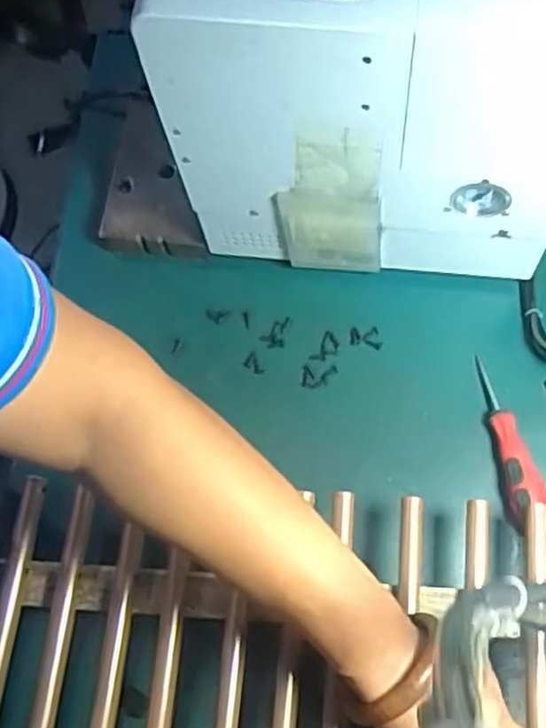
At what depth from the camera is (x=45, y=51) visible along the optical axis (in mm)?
2039

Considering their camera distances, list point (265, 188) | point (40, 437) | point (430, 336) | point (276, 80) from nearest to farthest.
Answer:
point (40, 437) < point (276, 80) < point (265, 188) < point (430, 336)

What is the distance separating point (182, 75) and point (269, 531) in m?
0.29

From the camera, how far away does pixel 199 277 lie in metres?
0.69

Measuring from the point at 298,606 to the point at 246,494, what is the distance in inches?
2.86

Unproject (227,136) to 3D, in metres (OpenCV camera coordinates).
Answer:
(-0.030, -0.162, 0.518)

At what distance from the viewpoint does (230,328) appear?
0.67 metres

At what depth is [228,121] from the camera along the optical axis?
0.50 meters

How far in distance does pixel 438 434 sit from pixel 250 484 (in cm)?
26.0

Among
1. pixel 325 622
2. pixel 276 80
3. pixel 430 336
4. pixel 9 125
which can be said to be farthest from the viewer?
pixel 9 125

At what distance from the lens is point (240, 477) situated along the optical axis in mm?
400

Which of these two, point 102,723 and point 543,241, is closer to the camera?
point 102,723

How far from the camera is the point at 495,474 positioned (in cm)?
58.3

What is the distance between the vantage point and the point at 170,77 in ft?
1.56

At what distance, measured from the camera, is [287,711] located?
48.1cm

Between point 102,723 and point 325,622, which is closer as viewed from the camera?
point 325,622

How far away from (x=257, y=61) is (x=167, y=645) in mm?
402

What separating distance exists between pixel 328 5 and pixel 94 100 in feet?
1.31

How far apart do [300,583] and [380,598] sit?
0.06 m

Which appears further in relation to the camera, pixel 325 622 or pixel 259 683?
pixel 259 683

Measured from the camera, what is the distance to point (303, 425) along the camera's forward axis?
0.62 metres

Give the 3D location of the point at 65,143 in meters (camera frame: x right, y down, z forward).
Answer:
(-0.530, -0.572, 1.935)

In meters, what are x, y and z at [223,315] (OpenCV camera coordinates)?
(-0.043, -0.045, 0.675)
